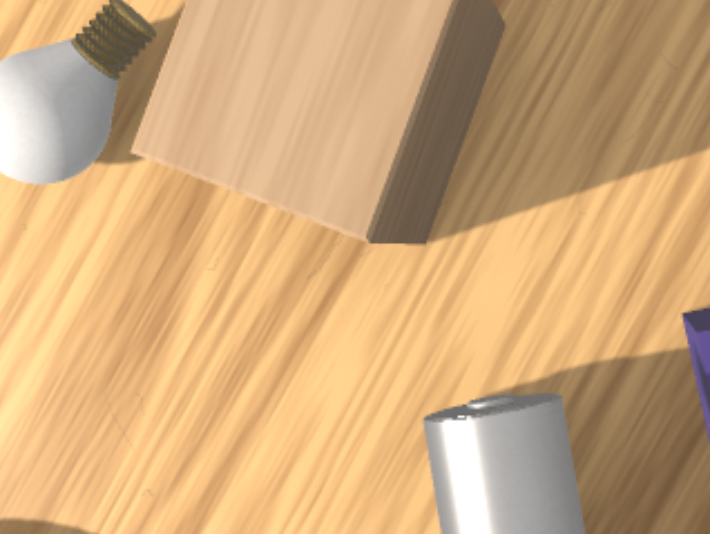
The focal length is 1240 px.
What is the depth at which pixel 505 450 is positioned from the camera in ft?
0.714

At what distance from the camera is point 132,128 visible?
0.259m

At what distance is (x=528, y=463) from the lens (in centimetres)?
21.8

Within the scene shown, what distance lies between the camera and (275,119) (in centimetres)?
19.5

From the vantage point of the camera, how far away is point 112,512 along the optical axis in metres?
0.261

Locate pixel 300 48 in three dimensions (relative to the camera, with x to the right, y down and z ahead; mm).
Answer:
(-9, -34, 194)

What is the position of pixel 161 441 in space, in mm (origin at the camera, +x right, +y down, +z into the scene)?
(-39, 35, 259)

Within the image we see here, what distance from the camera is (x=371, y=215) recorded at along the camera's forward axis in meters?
0.192

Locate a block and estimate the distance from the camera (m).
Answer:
(322, 70), 0.193 m

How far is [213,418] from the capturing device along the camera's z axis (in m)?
0.256

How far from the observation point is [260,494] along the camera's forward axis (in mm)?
254

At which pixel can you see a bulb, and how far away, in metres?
(56, 99), 0.237 metres
